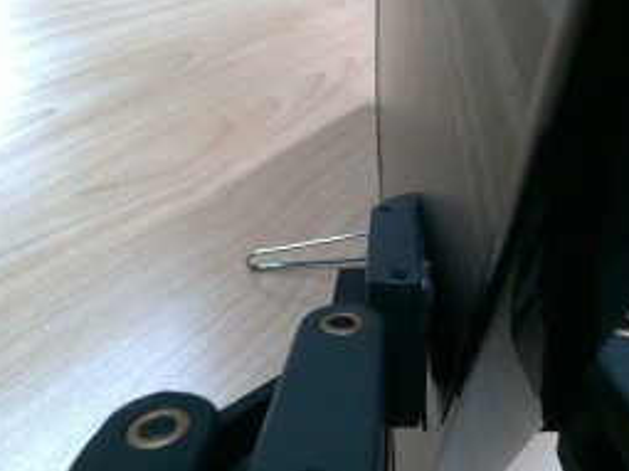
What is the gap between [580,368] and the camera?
0.062 meters

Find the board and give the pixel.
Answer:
(464, 122)

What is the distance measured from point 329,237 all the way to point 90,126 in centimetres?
14.8

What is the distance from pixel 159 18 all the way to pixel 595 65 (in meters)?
0.404

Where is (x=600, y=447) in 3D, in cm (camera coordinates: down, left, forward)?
(2.8, -3.8, 6.6)

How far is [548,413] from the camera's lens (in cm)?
7.1

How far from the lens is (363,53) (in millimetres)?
426

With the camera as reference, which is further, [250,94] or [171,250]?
[250,94]

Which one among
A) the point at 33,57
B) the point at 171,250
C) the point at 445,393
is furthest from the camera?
the point at 33,57

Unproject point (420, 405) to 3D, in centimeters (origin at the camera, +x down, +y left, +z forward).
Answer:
(2.8, -1.7, 8.6)

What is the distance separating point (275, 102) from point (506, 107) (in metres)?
0.332

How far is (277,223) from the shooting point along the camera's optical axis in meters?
0.309

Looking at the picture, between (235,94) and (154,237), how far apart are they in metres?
0.125

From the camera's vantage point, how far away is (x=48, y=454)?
0.728ft

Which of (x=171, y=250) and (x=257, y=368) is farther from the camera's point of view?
(x=171, y=250)

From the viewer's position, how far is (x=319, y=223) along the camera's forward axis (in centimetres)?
31.6

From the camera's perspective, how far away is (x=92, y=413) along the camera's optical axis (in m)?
0.233

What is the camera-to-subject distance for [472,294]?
6.1 cm
